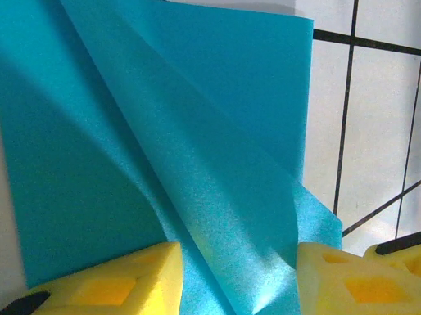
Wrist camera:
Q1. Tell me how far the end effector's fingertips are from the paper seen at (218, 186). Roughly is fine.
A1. Roughly 2 cm.

